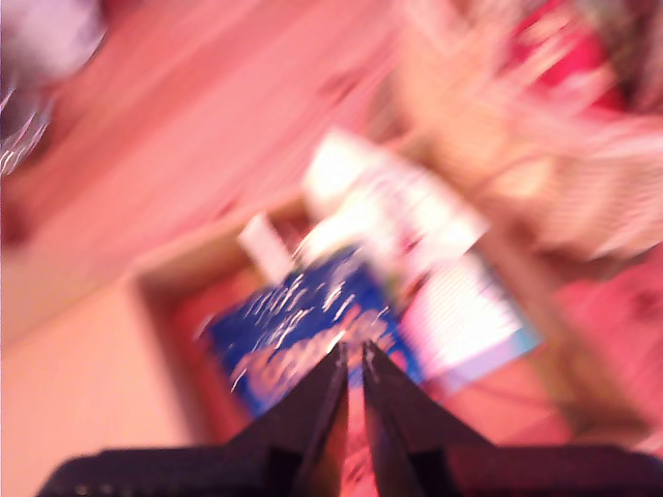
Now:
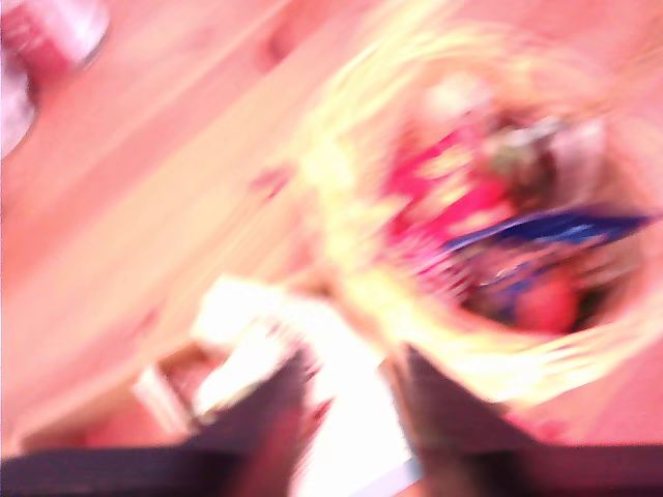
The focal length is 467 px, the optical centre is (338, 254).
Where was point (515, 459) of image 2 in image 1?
on the gripper
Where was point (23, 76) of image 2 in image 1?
out of view
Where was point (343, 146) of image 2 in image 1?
out of view
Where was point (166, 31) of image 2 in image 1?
out of view
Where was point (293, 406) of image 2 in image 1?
on the gripper
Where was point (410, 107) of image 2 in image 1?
out of view
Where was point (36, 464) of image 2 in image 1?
on the gripper
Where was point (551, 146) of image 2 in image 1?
out of view
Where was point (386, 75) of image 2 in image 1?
out of view
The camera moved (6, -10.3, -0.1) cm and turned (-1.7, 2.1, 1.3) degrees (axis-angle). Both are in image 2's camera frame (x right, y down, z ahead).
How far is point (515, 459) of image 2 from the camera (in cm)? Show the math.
Same point in image 1: it moves with the camera, so can't triangulate
Estimated depth ≈ 5.8 cm
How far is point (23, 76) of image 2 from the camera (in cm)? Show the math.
Same point in image 1: out of view, so can't triangulate
Estimated depth ≈ 40.4 cm
